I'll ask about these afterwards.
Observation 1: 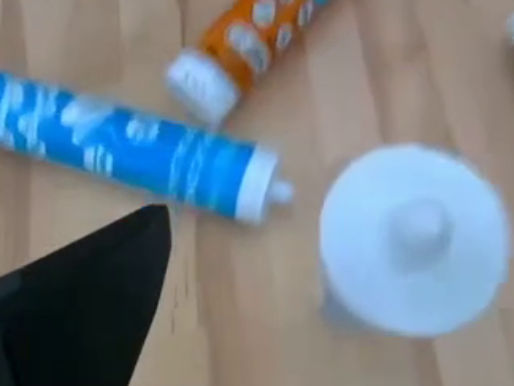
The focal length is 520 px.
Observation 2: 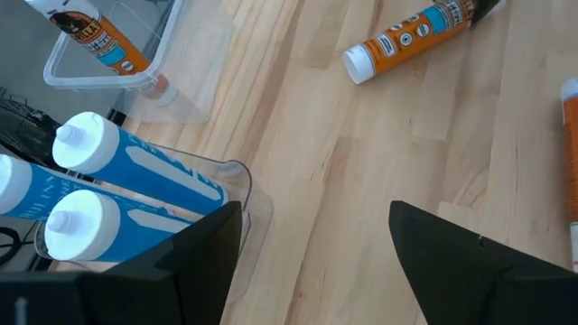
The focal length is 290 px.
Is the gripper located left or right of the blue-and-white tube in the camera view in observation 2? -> right
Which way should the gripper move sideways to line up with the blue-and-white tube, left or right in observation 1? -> left
